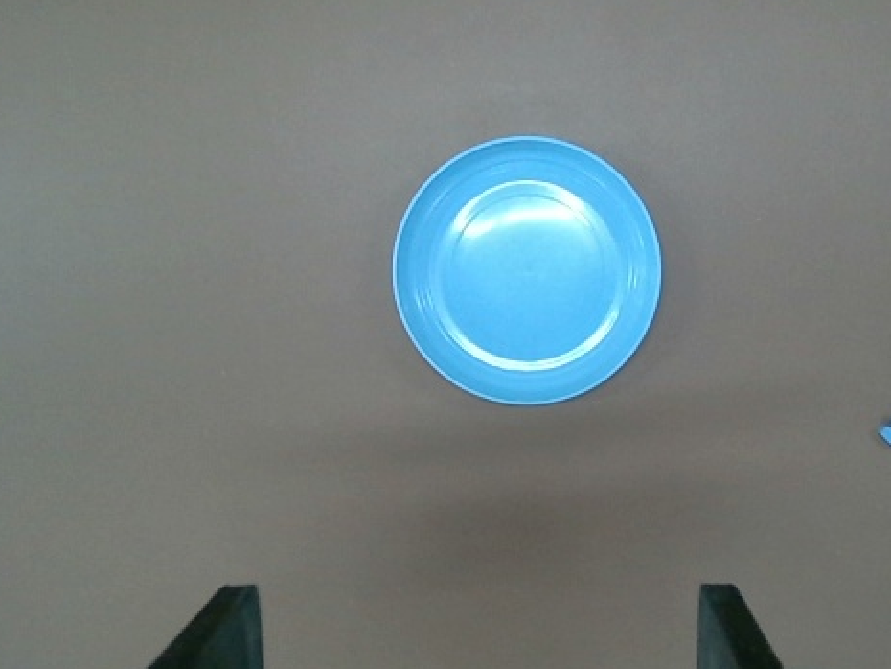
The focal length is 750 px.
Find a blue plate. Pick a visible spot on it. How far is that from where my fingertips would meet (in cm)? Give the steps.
Where the fingertips would meet: at (482, 601), depth: about 16.4 cm
Blue plate: at (525, 244), depth: about 56.1 cm
Ahead = object depth - fingertip depth = 56.1 - 16.4 = 39.7 cm
Right of the fingertips: about 0.8 cm
Down from the fingertips: about -12.0 cm
Straight-line distance = sqrt(ahead^2 + right^2 + down^2) = sqrt(39.7^2 + 0.8^2 + (-12.0)^2) = 41.5 cm
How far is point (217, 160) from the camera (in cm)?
56.7
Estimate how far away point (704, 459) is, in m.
0.579
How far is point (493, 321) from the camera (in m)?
0.565
